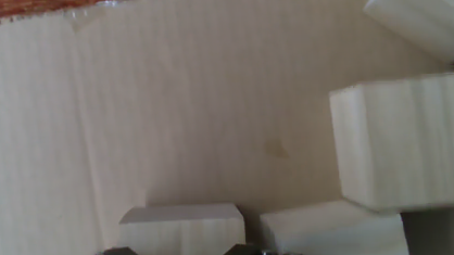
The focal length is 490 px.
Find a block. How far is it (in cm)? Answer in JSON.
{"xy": [411, 128], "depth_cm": 23.7}
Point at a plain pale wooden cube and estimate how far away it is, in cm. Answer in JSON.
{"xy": [179, 236], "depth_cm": 21.6}
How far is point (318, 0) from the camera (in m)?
0.30
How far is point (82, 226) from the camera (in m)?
0.29
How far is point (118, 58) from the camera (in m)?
0.30
